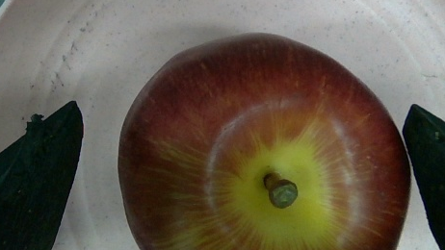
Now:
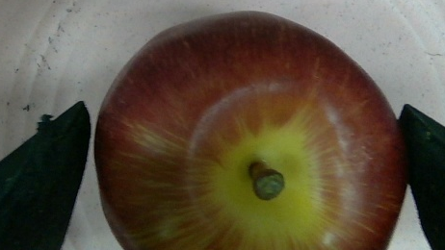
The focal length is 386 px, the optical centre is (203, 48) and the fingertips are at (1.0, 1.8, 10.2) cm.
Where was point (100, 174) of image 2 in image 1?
[126, 188]
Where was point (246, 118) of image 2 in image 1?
[260, 132]
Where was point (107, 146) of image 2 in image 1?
[132, 162]
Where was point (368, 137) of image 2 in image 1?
[372, 148]
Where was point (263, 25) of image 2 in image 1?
[272, 47]
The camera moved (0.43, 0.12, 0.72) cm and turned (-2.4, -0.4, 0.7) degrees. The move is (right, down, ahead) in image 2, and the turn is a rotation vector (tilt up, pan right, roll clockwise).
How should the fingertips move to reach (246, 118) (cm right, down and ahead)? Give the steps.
Same point in image 1: (260, 132)
Lens distortion: small
With the camera's turn undone = (260, 132) rotated by (2.4, 0.4, -0.7) degrees = (263, 115)
Disparity in x = 263 - 246 = 17 px
Pixels from centre = 263 - 203 = 60 px
Depth = (focal length * move right - pixels from centre * move ahead) / disparity = (386 * 0.43 - 60 * 0.72) / 17 = (165.98 - 43.2) / 17 = 122.78 / 17 = 7.2 cm
Right of the camera = (x - centre x) * depth / focal length = (246 - 203) * 7.2 / 386 = 0.8 cm
Down from the camera = (y - centre y) * depth / focal length = (118 - 48) * 7.2 / 386 = 1.3 cm
Offset = (right, down, depth) - fingertips = (0.8, 1.3, 7.2) - (1.0, 1.8, 10.2) = (-0.2, -0.5, -3.0) cm
Would the fingertips close on that exact spot? no
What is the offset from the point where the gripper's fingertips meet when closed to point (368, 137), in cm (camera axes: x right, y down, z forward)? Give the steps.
Same point in image 1: (372, 148)
Lens distortion: small
With the camera's turn undone = (372, 148) rotated by (2.4, 0.4, -0.7) degrees = (375, 129)
Disparity in y = 129 - 137 = -8 px, too small to triangulate
Estimated depth: about 8.2 cm
Right of the camera = (x - centre x) * depth / focal length = (368 - 203) * 8.2 / 386 = 3.5 cm
Down from the camera = (y - centre y) * depth / focal length = (137 - 48) * 8.2 / 386 = 1.9 cm
Offset = (right, down, depth) - fingertips = (3.5, 1.9, 8.2) - (1.0, 1.8, 10.2) = (2.5, 0.1, -2.0) cm
Would the fingertips close on that exact spot? maybe
